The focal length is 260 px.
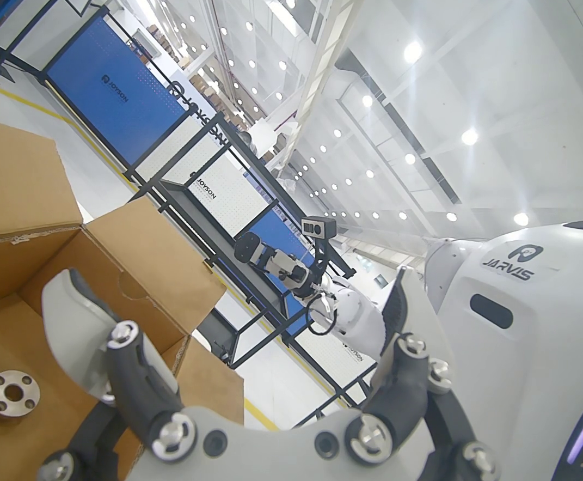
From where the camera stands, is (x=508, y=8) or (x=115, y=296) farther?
(x=508, y=8)

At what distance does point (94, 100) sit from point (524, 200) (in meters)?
6.609

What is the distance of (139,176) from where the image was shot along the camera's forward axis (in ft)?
9.557

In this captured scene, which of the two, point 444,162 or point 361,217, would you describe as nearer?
point 444,162

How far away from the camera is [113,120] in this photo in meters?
2.741

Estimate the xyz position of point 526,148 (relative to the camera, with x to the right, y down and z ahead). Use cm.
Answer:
(380.2, -149.1, 433.4)

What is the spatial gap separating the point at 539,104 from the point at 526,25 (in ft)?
3.933

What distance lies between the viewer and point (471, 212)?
5730 millimetres

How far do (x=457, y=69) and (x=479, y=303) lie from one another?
541.5cm

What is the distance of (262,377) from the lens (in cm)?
224.1

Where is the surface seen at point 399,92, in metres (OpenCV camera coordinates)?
(2.074, -2.850, 5.266)

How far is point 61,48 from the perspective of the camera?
255.7cm

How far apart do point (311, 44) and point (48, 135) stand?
5179mm

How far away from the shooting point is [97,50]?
8.602 ft

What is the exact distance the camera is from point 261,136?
6.300 metres

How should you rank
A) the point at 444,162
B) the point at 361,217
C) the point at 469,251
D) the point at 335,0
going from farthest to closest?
the point at 361,217 → the point at 444,162 → the point at 335,0 → the point at 469,251

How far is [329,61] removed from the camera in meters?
5.625
